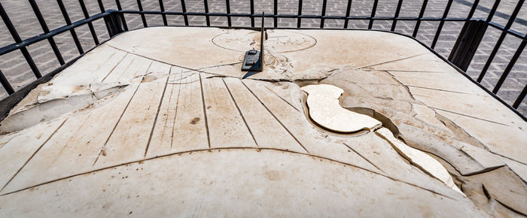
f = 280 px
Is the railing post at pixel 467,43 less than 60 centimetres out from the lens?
no
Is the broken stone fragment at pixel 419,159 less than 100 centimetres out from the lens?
yes
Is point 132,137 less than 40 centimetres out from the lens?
no
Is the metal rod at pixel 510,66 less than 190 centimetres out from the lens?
yes
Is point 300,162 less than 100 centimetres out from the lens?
yes
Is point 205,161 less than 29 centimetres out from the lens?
no
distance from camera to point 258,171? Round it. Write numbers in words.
fifty-five centimetres
